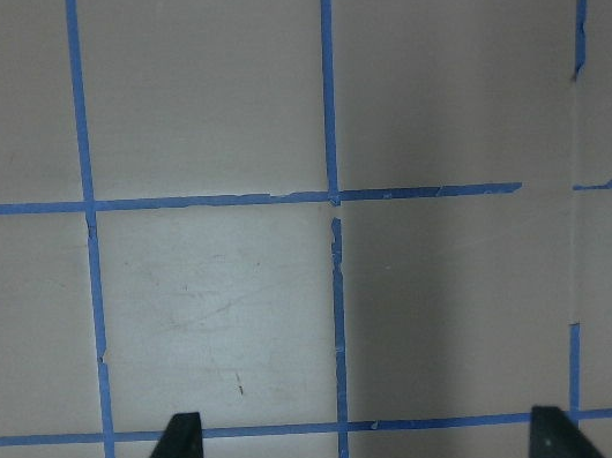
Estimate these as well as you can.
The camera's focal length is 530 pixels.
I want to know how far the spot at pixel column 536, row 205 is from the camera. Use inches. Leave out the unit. 20.6
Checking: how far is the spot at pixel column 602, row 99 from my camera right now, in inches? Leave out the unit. 20.1
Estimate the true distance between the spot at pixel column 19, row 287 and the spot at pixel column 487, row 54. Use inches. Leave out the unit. 20.2
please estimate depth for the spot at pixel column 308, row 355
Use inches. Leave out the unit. 21.4
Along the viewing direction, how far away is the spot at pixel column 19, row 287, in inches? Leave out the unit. 21.2
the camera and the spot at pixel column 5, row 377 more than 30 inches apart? no
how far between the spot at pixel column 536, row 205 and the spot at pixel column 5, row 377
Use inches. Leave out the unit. 22.1
